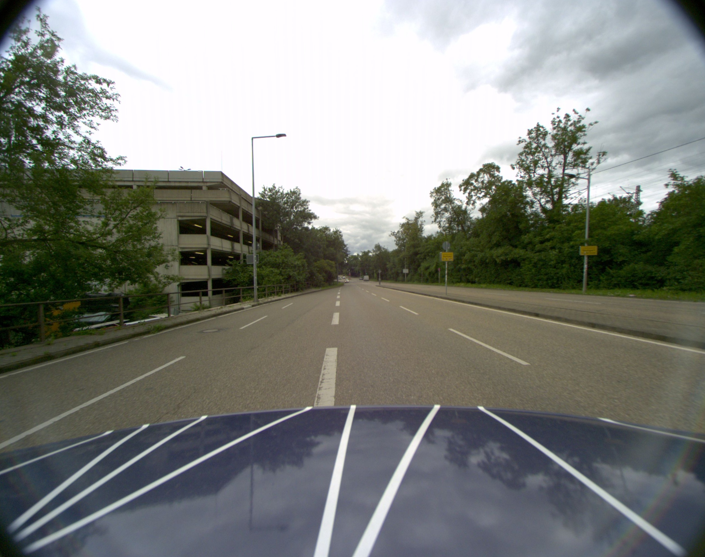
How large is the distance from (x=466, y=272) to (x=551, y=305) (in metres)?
21.7

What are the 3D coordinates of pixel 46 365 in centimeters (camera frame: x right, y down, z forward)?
(-660, 189, 537)

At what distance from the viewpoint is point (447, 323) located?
8428 millimetres

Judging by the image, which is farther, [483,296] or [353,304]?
[483,296]

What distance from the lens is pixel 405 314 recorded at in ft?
35.0

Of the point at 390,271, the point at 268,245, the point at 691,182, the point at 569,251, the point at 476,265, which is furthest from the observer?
the point at 390,271

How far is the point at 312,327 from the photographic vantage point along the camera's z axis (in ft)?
29.0

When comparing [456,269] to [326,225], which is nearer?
[456,269]

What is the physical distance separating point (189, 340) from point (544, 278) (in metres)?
23.7

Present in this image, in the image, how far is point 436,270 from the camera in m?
42.3

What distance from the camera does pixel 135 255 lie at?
829cm

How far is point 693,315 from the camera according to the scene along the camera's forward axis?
26.4 feet

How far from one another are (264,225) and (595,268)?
1423 inches

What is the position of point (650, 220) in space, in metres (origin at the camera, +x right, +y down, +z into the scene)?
(21.30, -4.15, 17.67)

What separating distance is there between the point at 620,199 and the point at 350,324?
45.0 m

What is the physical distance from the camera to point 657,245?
15.5m

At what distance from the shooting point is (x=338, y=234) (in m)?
56.1

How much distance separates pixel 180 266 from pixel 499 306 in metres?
25.2

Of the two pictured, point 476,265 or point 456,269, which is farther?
point 456,269

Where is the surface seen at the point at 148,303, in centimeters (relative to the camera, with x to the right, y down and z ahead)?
(-1796, 223, 2196)

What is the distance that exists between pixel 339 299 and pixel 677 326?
54.7ft

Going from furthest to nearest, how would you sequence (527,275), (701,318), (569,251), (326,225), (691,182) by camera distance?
(326,225), (527,275), (569,251), (691,182), (701,318)

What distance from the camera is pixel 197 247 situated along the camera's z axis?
2265cm
